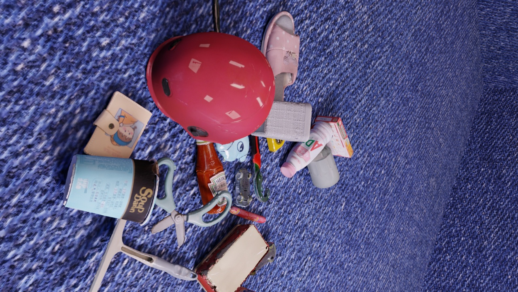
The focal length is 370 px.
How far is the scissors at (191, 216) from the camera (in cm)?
71.0
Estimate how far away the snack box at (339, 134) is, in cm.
113.3
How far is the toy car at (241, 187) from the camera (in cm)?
87.3
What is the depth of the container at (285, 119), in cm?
85.0
